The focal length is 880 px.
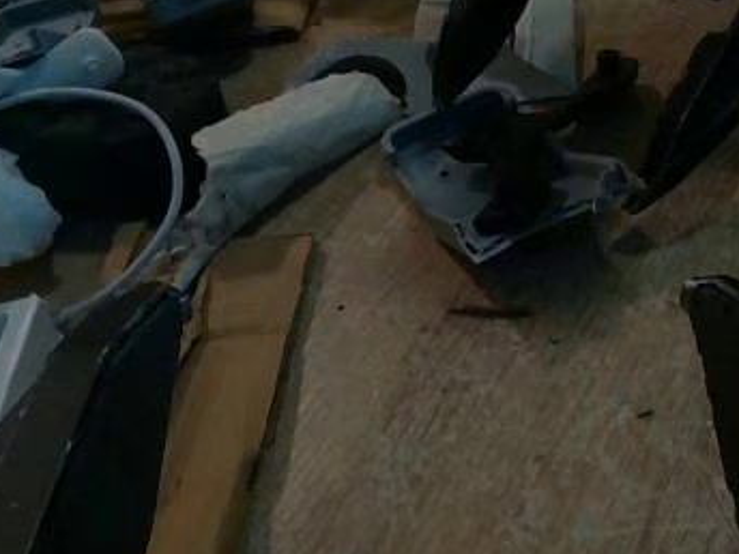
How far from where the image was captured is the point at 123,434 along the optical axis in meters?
0.087

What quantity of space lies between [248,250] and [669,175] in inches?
5.19

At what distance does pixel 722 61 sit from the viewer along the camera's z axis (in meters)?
0.234

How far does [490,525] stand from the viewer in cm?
19.8

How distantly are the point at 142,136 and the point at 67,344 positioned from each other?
0.736 ft

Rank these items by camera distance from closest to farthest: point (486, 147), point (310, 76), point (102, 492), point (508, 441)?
point (102, 492)
point (508, 441)
point (486, 147)
point (310, 76)

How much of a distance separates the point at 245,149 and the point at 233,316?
0.061m

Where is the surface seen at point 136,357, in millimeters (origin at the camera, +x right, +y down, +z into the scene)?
(-24, 8, 92)

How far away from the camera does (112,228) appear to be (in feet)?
1.058

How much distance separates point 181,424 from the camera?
235 mm

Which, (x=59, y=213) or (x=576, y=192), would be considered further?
(x=59, y=213)

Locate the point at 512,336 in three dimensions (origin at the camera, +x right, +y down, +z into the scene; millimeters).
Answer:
(38, 15, 234)

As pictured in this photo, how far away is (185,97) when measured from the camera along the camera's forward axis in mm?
315

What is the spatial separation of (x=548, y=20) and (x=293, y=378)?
6.97 inches

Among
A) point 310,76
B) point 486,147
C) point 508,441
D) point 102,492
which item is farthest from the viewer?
point 310,76

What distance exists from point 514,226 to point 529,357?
1.51 inches

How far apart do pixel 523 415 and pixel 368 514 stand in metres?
0.044

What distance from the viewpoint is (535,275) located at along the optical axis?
248 millimetres

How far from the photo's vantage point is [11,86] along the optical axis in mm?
320

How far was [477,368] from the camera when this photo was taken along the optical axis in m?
0.229

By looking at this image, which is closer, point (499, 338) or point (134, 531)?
point (134, 531)

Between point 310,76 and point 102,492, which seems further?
point 310,76

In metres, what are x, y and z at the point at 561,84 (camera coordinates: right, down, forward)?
(0.068, -0.068, 0.304)
